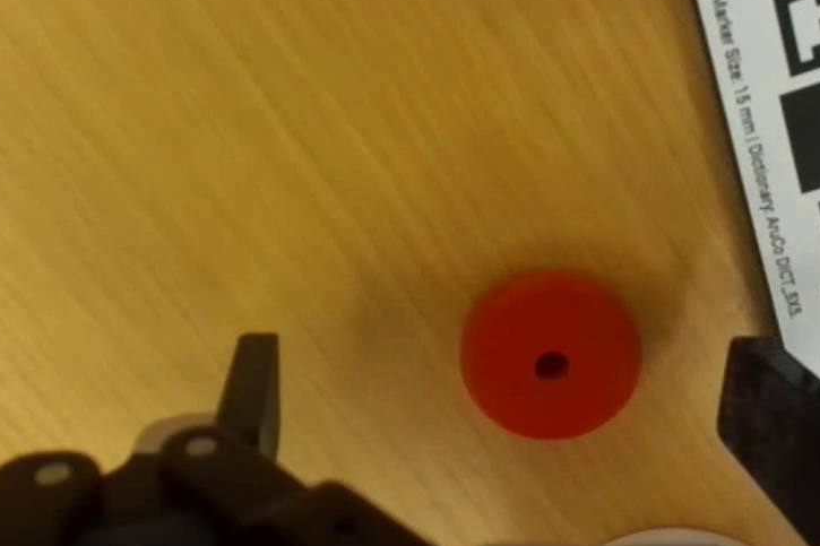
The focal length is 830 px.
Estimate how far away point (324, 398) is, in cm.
18.9
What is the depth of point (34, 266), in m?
0.184
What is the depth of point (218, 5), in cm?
16.2
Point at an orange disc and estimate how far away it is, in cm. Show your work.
Pixel: (551, 326)
Edges: (460, 354), (641, 354)
Size in the image = 641 - 460 = 181 px
Actual size: about 3.7 cm
Depth = focal length * actual size / size in the image = 830 * 3.7 / 181 = 17.0 cm
